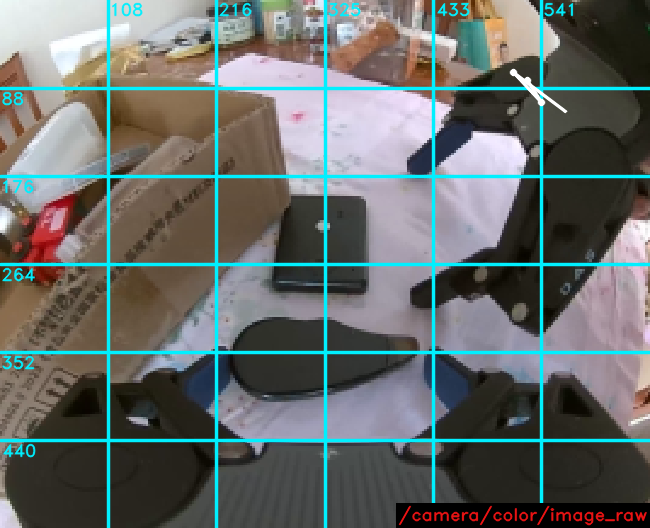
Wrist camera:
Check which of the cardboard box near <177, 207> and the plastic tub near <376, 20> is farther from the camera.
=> The plastic tub.
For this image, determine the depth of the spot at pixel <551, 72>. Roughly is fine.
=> About 12 cm.
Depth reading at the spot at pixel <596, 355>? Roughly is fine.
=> About 14 cm.
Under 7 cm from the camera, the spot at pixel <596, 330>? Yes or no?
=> No.
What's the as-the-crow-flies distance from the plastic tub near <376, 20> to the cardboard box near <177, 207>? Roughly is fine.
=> About 32 cm.
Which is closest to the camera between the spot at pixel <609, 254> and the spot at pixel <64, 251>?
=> The spot at pixel <64, 251>.
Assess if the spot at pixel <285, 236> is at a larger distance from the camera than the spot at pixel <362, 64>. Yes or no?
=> No.
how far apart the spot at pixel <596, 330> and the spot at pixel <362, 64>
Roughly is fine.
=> About 34 cm.
